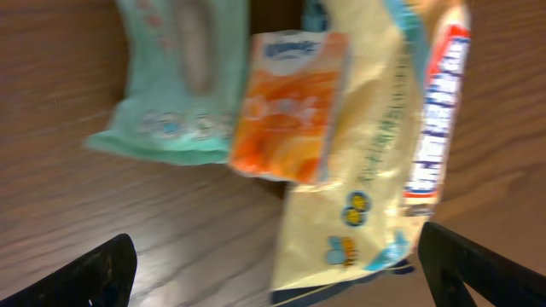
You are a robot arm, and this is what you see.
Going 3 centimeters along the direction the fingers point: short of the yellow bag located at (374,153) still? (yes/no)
yes
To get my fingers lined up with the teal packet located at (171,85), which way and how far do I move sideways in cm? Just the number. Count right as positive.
-4.5
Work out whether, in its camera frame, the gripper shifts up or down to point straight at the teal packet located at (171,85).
up
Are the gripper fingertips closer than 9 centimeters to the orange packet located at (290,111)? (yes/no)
yes
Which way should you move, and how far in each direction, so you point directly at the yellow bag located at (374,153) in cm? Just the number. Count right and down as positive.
(+5.1, -1.4)
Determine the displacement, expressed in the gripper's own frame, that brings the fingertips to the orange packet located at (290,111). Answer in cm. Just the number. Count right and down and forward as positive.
(+0.9, -3.5, +5.1)
